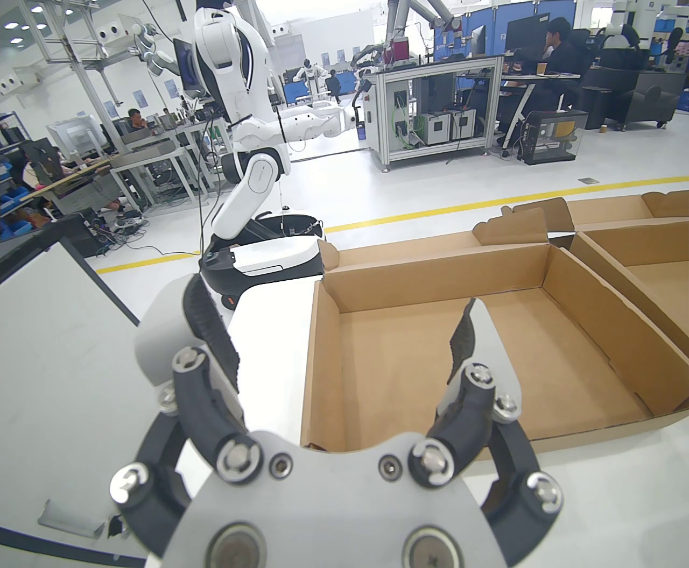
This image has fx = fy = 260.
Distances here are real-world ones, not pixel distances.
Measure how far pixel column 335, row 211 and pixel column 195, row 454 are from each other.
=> ~2.32 m
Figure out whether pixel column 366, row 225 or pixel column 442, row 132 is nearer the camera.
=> pixel column 366, row 225
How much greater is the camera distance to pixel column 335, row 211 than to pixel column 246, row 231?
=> ~0.97 m
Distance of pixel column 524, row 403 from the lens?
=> ~0.24 m
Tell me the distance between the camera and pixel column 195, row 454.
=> ~0.26 m
